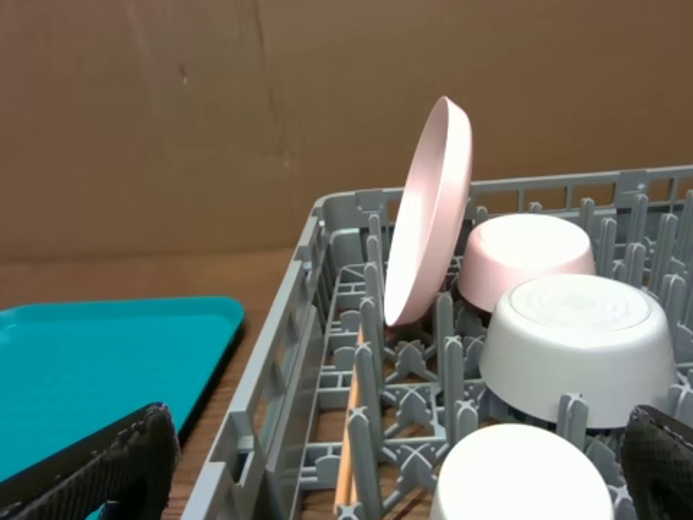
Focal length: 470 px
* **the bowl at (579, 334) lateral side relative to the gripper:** Right.
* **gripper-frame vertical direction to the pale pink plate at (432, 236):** Down.
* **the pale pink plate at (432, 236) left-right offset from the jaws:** 0.8 inches right.
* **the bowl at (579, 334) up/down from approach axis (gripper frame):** 2.7 inches down.
